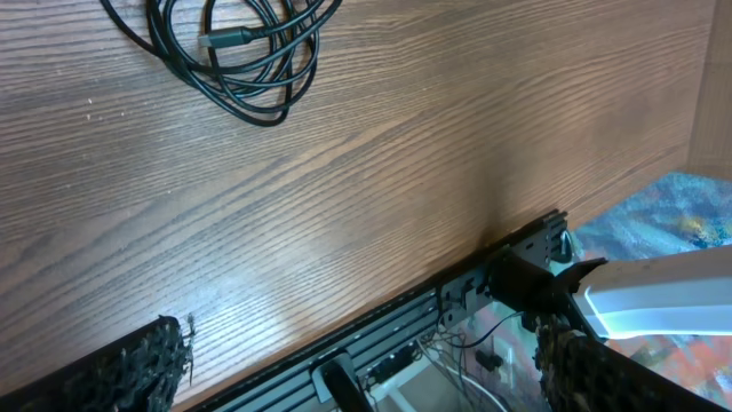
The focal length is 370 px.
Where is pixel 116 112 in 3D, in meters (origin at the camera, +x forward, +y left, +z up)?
(0.262, 0.179, 0.067)

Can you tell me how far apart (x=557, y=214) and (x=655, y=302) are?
27.3 cm

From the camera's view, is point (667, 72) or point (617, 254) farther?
point (617, 254)

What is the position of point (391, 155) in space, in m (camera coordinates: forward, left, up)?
(0.388, -0.026, 0.053)

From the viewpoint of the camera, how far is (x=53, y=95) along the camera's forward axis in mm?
243

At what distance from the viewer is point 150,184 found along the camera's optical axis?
286 mm

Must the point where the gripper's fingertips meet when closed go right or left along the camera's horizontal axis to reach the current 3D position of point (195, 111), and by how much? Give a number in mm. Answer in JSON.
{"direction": "left", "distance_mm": 133}

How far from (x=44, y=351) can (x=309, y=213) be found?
0.233 m

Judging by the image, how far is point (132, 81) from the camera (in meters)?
0.262

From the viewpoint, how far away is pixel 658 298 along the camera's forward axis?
0.282 m

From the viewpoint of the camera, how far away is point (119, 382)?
0.073 m

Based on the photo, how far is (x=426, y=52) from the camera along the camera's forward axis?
0.373 meters

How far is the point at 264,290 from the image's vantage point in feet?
1.183

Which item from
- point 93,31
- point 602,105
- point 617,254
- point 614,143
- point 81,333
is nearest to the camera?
point 93,31

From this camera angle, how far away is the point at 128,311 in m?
0.305

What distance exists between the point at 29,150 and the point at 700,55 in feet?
3.045

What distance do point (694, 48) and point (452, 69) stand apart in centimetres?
53.6

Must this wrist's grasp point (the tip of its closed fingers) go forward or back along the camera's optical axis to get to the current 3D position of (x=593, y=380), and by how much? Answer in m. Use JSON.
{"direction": "back", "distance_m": 0.019}

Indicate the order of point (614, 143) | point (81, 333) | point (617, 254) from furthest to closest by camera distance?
1. point (617, 254)
2. point (614, 143)
3. point (81, 333)

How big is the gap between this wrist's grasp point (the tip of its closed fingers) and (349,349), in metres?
0.340

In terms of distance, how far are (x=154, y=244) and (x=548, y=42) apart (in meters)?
0.482

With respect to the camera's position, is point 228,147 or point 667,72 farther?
point 667,72

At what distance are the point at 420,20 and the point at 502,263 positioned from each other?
0.293m

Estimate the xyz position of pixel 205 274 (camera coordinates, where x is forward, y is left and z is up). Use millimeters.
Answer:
(328, 143, -60)

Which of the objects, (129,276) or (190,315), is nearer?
(129,276)

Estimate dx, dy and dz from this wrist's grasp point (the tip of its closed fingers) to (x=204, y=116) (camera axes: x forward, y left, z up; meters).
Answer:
(0.196, 0.127, 0.105)

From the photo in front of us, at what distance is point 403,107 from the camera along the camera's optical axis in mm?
378
